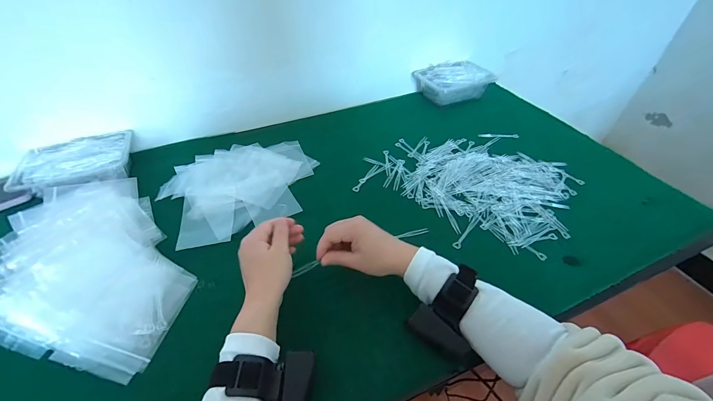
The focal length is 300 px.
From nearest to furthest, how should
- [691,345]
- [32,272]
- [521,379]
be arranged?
[521,379]
[32,272]
[691,345]

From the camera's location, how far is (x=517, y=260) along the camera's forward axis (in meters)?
0.453

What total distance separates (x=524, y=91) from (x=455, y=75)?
4.009 ft

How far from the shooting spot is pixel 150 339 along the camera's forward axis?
0.370 metres

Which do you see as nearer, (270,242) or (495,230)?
(270,242)

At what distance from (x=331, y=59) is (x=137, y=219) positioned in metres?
0.757

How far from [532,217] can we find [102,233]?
2.089ft

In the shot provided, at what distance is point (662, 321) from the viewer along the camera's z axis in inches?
42.29

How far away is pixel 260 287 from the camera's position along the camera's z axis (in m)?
0.349

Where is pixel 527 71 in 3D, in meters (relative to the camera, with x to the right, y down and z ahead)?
(0.882, -0.665, 1.567)

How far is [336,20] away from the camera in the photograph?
96.6 centimetres

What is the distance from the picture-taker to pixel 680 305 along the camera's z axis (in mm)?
1091

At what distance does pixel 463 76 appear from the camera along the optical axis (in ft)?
2.346

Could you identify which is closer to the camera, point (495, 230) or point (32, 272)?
point (32, 272)

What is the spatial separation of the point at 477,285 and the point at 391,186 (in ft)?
0.831

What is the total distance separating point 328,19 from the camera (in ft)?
3.164

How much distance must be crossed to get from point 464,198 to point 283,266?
0.329 metres

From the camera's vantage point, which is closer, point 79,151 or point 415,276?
point 415,276

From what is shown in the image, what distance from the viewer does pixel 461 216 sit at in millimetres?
501

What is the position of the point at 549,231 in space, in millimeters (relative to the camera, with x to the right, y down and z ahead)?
(305, 50, 480)

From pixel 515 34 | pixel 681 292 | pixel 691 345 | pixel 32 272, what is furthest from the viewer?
pixel 515 34

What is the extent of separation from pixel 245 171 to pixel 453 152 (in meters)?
0.410

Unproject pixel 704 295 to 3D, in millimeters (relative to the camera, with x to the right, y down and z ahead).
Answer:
(1303, 356, 1140)
